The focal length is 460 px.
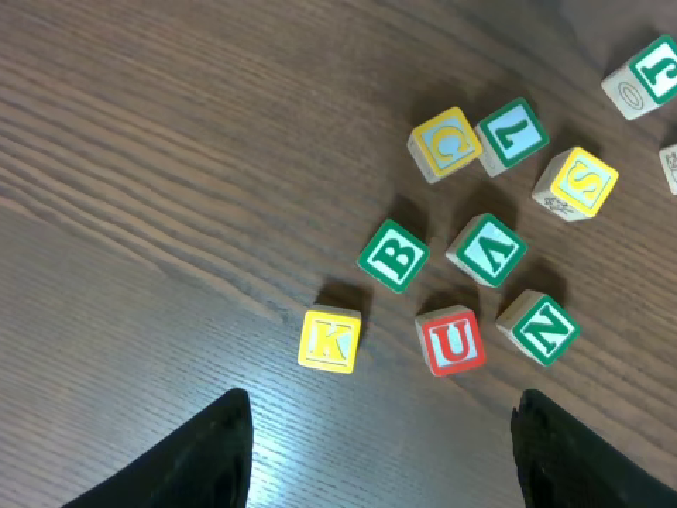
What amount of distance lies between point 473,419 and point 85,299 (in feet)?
0.797

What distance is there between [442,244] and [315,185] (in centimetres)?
8.4

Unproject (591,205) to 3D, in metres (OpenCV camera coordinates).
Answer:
(0.139, -0.027, 0.239)

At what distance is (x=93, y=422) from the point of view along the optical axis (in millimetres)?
284

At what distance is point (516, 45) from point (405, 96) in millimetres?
76

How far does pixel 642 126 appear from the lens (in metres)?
0.267

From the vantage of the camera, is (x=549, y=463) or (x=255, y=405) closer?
(x=549, y=463)

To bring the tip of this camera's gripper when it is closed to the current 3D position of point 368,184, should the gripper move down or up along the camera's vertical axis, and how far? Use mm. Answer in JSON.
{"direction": "up", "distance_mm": 76}

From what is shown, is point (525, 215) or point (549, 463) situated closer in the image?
point (549, 463)

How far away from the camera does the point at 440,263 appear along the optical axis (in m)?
0.273

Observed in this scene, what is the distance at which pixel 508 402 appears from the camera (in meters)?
0.271

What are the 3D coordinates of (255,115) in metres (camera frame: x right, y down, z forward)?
(-0.049, -0.083, 0.279)

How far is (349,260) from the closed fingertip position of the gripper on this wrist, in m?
0.184

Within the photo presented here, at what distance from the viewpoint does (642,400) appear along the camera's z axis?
0.266 m

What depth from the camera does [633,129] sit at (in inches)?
10.51

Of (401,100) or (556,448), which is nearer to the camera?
(556,448)

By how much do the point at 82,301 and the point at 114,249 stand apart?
36 millimetres

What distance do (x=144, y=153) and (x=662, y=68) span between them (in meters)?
0.300

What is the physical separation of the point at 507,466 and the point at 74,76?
1.150 ft

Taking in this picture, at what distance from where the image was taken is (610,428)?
0.878 ft

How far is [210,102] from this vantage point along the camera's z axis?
0.281 m

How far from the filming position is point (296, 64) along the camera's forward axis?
10.96 inches

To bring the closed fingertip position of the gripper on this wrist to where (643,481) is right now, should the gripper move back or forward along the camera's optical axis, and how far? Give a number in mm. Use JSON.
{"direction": "back", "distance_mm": 36}

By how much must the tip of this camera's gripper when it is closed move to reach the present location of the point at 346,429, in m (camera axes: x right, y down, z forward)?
(-0.003, 0.072, 0.181)

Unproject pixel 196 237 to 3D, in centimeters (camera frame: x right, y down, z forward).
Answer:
(-8.3, -1.0, 28.1)
